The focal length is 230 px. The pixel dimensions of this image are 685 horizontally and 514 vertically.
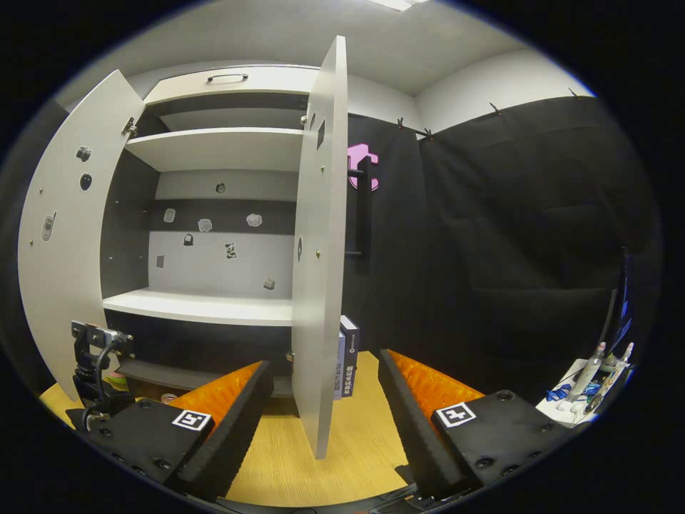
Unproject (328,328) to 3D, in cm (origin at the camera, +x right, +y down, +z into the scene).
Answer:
(-1.2, 7.5, 20.0)

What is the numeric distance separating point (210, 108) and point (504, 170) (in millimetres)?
1136

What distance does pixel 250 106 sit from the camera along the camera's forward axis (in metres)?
0.488

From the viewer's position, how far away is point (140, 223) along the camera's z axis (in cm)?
48.7

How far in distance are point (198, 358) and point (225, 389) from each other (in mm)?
595

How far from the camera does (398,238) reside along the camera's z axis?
41.85 inches

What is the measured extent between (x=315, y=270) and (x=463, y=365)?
1007 millimetres

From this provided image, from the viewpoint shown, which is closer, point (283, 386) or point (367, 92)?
point (283, 386)

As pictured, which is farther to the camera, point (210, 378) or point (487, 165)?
point (487, 165)

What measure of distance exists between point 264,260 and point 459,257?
837mm

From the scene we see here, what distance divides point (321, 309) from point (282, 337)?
615mm

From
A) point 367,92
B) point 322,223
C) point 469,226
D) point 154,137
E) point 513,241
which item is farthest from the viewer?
point 367,92

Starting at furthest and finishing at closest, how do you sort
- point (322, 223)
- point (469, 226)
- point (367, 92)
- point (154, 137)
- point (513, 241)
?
point (367, 92) > point (469, 226) > point (513, 241) > point (154, 137) > point (322, 223)

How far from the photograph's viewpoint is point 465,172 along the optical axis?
933 millimetres

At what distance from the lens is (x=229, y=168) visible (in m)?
0.648

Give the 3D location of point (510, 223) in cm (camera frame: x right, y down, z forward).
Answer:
(70.0, -16.2, 74.5)

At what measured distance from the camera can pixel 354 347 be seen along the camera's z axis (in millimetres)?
593

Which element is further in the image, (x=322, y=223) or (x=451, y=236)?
(x=451, y=236)

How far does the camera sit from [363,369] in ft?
2.670

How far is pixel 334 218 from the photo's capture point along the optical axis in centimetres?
20.0

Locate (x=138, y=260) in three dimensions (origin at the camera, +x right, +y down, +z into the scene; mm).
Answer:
(-625, 6, 494)

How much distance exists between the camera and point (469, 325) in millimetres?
867

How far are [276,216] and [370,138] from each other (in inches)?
30.01
